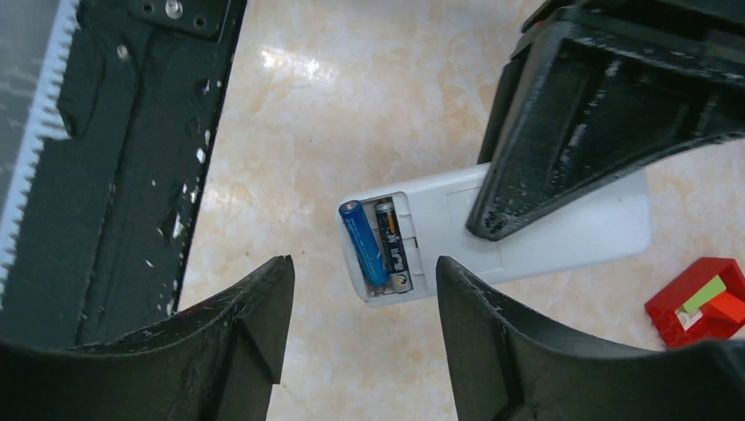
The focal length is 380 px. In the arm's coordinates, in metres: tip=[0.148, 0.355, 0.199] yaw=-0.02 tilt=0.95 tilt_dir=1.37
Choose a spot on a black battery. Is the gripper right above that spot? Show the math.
Black battery: pixel (391, 246)
Going straight down, the gripper lands at: (350, 261)
Offset right in the picture ≈ 0.017 m
Offset up in the picture ≈ 0.006 m
Picture right, in the arm's axes = (cos(yaw), sin(yaw)) = (cos(-0.02), sin(-0.02)) = (1.000, -0.020)
Picture up, in the arm's axes = (-sin(yaw), cos(yaw)) = (0.020, 1.000)
Move = offset right · picture right + offset up · picture up = 0.017 · (1.000, -0.020) + 0.006 · (0.020, 1.000) = (0.017, 0.006) m
Goal = tip + move = (0.148, 0.355) + (0.017, 0.006) = (0.165, 0.361) m
Length of the move = √(0.017² + 0.006²) = 0.018 m
Lined up (within 0.02 m)? 0.018 < 0.02, so yes
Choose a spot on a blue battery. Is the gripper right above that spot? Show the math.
Blue battery: pixel (363, 243)
Going straight down, the gripper lands at: (350, 261)
Offset right in the picture ≈ 0.004 m
Offset up in the picture ≈ 0.008 m
Picture right, in the arm's axes = (cos(yaw), sin(yaw)) = (cos(-0.02), sin(-0.02)) = (1.000, -0.020)
Picture up, in the arm's axes = (-sin(yaw), cos(yaw)) = (0.020, 1.000)
Move = offset right · picture right + offset up · picture up = 0.004 · (1.000, -0.020) + 0.008 · (0.020, 1.000) = (0.004, 0.008) m
Goal = tip + move = (0.148, 0.355) + (0.004, 0.008) = (0.152, 0.363) m
Length of the move = √(0.004² + 0.008²) = 0.009 m
Lined up (within 0.02 m)? 0.009 < 0.02, so yes
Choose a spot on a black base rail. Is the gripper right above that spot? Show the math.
Black base rail: pixel (114, 158)
Going straight down, the gripper lands at: (350, 261)
Offset right in the picture ≈ -0.157 m
Offset up in the picture ≈ 0.072 m
Picture right, in the arm's axes = (cos(yaw), sin(yaw)) = (cos(-0.02), sin(-0.02)) = (1.000, -0.020)
Picture up, in the arm's axes = (-sin(yaw), cos(yaw)) = (0.020, 1.000)
Move = offset right · picture right + offset up · picture up = -0.157 · (1.000, -0.020) + 0.072 · (0.020, 1.000) = (-0.156, 0.075) m
Goal = tip + move = (0.148, 0.355) + (-0.156, 0.075) = (-0.008, 0.430) m
Length of the move = √((-0.156)² + 0.075²) = 0.173 m
Lined up (within 0.02 m)? 0.173 ≥ 0.02, so no
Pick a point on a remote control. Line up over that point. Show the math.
Remote control: pixel (562, 230)
Going straight down, the gripper lands at: (350, 261)
Offset right in the picture ≈ 0.083 m
Offset up in the picture ≈ 0.014 m
Picture right, in the arm's axes = (cos(yaw), sin(yaw)) = (cos(-0.02), sin(-0.02)) = (1.000, -0.020)
Picture up, in the arm's axes = (-sin(yaw), cos(yaw)) = (0.020, 1.000)
Move = offset right · picture right + offset up · picture up = 0.083 · (1.000, -0.020) + 0.014 · (0.020, 1.000) = (0.083, 0.012) m
Goal = tip + move = (0.148, 0.355) + (0.083, 0.012) = (0.231, 0.367) m
Length of the move = √(0.083² + 0.012²) = 0.084 m
Lined up to begin with (within 0.02 m)? 0.084 ≥ 0.02, so no
